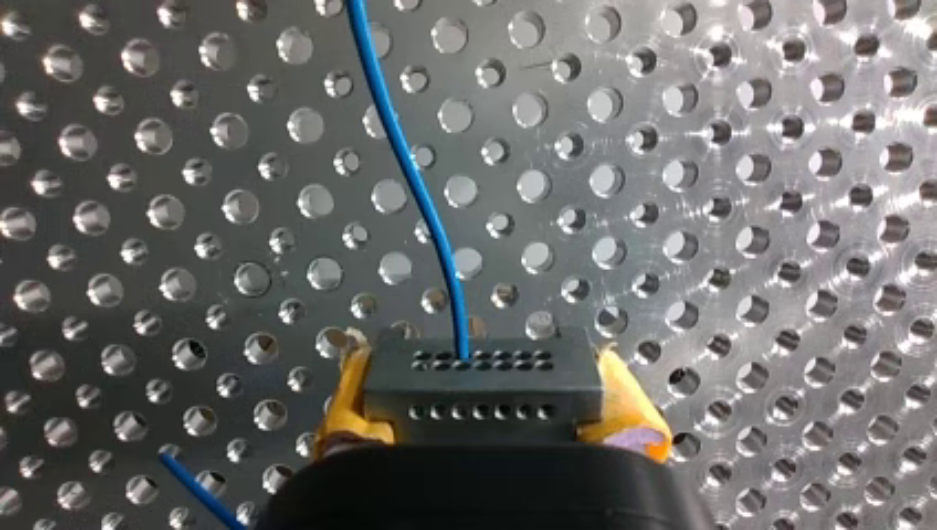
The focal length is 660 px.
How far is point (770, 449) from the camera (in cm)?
20.1
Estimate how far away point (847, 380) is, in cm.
19.8
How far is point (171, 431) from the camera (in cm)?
19.3
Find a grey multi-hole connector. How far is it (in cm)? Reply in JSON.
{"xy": [511, 396], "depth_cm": 11.2}
